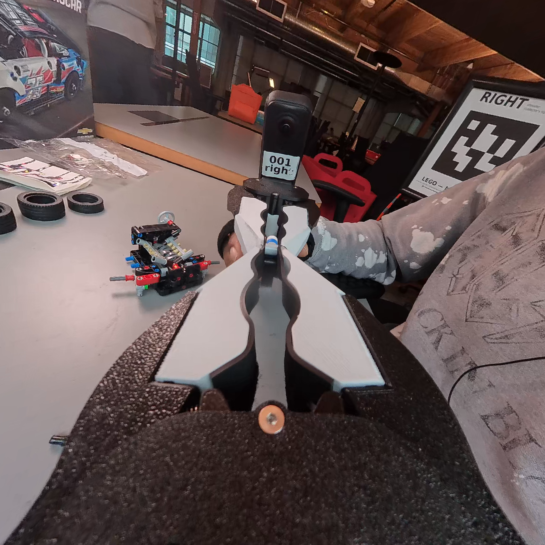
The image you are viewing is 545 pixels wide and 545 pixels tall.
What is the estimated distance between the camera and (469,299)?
24.7 centimetres

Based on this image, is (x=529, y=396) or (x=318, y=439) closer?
(x=318, y=439)

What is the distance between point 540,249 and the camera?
205 millimetres

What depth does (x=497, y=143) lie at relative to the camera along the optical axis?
1.874 ft

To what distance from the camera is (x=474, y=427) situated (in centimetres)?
20.3

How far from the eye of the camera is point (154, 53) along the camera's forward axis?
96.2 centimetres

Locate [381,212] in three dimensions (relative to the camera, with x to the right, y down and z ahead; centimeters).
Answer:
(47.7, -26.5, 100.5)

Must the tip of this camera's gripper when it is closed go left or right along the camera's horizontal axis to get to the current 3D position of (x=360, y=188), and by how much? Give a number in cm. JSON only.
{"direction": "right", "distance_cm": 39.8}

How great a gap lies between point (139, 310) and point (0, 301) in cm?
11.0

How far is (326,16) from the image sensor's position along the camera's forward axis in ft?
15.159

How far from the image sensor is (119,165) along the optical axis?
48.0 centimetres

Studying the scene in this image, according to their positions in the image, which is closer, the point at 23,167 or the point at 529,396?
the point at 529,396

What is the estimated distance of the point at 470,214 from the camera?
0.321m

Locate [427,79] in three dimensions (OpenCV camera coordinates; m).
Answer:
(3.260, -4.081, 4.823)

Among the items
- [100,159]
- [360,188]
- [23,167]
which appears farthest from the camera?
[360,188]

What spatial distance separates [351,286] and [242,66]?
20.200 ft

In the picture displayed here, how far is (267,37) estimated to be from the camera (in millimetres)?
4641

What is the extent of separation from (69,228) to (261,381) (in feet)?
1.033

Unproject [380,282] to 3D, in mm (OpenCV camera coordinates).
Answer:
(208, 20, 440)

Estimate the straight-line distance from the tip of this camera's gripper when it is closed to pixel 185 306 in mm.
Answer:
78

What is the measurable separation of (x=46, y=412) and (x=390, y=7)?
671.2 cm

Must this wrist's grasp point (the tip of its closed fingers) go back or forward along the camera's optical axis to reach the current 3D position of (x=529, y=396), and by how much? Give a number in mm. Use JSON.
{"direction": "forward", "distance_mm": 26}

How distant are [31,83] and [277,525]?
0.670 m

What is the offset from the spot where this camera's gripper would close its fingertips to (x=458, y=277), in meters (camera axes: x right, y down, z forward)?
(0.221, 0.020, 0.119)

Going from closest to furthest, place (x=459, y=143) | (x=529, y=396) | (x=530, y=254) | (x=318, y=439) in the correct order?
(x=318, y=439) < (x=529, y=396) < (x=530, y=254) < (x=459, y=143)

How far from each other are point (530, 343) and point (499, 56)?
652.8cm

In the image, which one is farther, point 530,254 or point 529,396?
point 530,254
